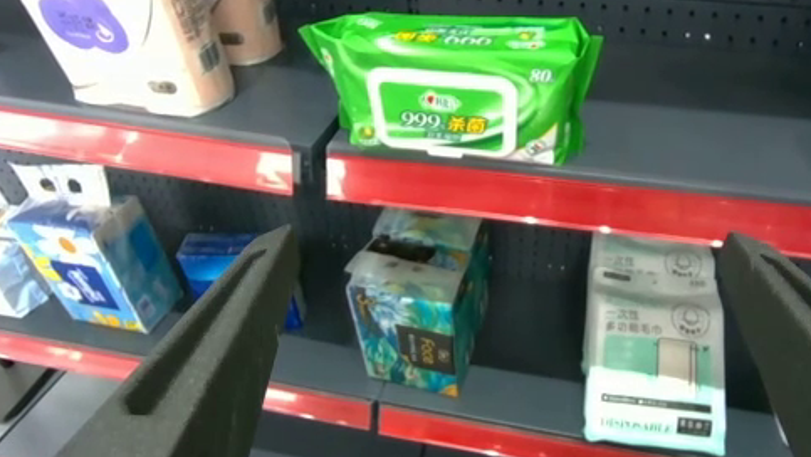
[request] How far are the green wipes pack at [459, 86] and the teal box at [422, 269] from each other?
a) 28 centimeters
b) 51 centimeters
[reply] a)
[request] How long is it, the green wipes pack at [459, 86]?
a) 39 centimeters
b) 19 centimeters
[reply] b)
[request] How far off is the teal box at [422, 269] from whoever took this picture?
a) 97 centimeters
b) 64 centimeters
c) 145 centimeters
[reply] b)
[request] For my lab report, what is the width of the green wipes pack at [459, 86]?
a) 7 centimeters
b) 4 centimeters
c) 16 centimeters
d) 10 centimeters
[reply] d)
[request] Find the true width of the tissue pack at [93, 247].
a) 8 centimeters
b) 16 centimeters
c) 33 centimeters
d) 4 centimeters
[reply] b)
